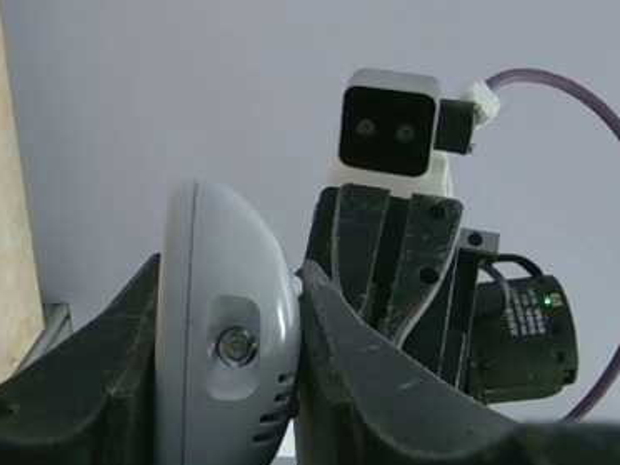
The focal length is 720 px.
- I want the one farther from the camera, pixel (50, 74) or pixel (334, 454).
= pixel (50, 74)
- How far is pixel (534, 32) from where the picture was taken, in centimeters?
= 75.9
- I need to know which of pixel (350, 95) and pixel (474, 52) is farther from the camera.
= pixel (474, 52)
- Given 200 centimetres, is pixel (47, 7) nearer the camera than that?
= Yes
